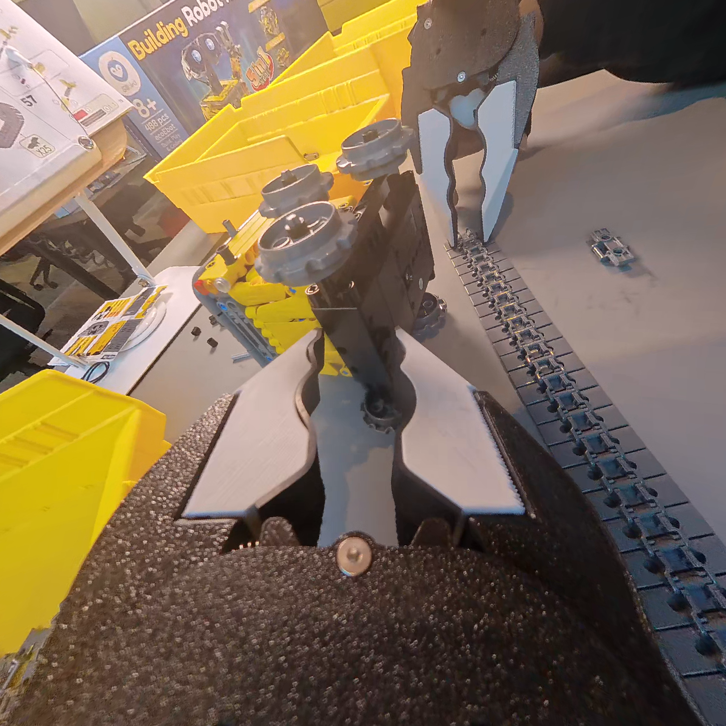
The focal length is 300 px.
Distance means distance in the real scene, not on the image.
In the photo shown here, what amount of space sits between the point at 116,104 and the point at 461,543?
50.3 centimetres

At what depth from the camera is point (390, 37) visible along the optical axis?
14.19 inches

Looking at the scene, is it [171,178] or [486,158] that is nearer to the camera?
[486,158]

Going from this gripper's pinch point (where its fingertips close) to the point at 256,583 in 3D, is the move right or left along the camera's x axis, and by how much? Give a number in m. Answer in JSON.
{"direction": "left", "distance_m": 0.017}

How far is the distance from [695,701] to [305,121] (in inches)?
25.39

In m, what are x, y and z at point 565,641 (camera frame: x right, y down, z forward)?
(0.029, 0.039, 0.043)

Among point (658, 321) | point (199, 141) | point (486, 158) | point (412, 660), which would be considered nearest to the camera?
point (412, 660)

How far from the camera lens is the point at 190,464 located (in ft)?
0.24

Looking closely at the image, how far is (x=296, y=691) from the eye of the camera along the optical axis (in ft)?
0.13

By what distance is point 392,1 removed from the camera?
48.2cm

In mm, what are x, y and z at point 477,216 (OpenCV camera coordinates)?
(106, -137, 284)

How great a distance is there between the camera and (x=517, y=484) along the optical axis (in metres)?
0.07

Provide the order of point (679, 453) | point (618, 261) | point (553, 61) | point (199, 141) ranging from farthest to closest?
point (199, 141) → point (553, 61) → point (618, 261) → point (679, 453)

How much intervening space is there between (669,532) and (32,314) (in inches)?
91.03

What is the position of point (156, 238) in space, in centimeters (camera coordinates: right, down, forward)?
(-153.4, -92.4, 226.5)

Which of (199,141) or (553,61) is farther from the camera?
(199,141)

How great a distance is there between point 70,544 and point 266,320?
249 millimetres

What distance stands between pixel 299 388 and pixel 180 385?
264 millimetres

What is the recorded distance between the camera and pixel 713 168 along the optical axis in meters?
0.22

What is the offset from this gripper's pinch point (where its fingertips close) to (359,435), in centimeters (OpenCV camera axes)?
(-0.3, 6.3, 5.1)

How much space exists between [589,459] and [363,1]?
1079 mm

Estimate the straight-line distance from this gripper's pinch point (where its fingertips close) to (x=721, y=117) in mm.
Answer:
346

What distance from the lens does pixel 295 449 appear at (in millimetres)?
76

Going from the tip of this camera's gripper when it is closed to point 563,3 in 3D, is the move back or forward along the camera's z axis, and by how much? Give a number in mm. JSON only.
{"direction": "forward", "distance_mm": 84}

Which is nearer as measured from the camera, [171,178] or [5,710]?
[5,710]

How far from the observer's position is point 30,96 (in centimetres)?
28.3

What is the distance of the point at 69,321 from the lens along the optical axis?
2451mm
